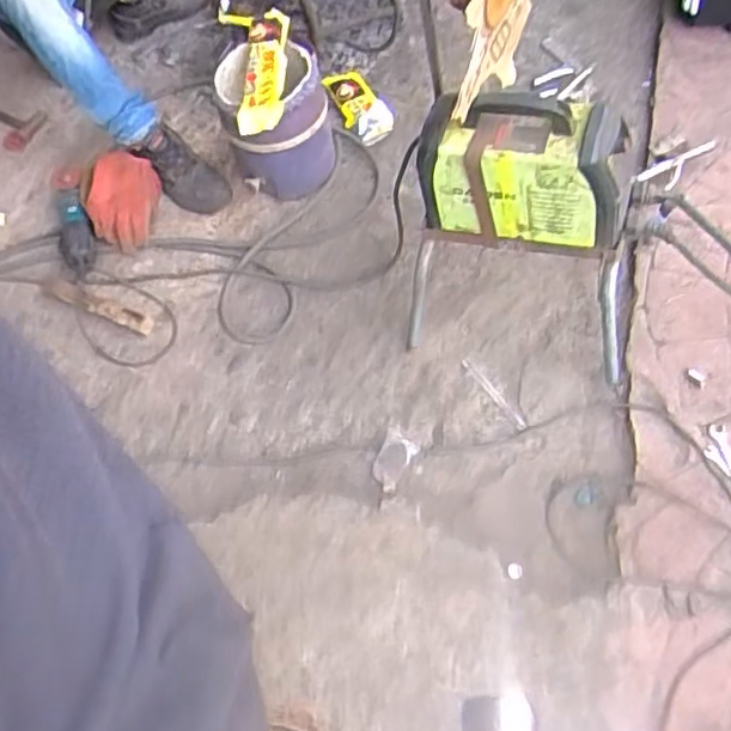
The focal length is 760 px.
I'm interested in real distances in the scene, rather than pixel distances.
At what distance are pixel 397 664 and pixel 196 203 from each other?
40.24 inches

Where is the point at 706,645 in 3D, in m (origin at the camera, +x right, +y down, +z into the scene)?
(0.510, 0.419, 1.139)

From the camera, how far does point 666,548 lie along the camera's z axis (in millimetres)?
1208

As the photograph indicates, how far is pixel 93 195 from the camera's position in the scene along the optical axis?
1568mm

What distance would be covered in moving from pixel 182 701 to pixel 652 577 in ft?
3.614

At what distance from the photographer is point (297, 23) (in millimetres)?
1907

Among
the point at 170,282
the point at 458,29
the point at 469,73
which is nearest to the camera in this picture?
the point at 469,73

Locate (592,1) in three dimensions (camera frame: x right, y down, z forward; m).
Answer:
(0.559, -0.895, 1.873)

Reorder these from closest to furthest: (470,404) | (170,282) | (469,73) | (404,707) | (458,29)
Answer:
(469,73)
(404,707)
(470,404)
(170,282)
(458,29)

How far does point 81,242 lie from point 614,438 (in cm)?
108.7

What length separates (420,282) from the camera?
4.371ft

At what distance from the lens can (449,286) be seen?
1483mm

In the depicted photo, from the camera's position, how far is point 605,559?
121.4 cm

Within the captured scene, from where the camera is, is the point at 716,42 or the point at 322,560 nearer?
the point at 322,560

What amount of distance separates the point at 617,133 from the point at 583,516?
24.32 inches

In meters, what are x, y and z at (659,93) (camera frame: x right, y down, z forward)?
(0.643, -0.593, 1.663)

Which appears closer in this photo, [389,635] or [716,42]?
[389,635]

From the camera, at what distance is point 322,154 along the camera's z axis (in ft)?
5.195

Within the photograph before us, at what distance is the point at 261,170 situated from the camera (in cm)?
151.8

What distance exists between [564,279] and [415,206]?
1.078 feet

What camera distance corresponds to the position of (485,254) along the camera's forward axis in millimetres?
1490

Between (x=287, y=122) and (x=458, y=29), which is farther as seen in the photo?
(x=458, y=29)

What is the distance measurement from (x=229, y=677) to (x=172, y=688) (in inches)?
0.72
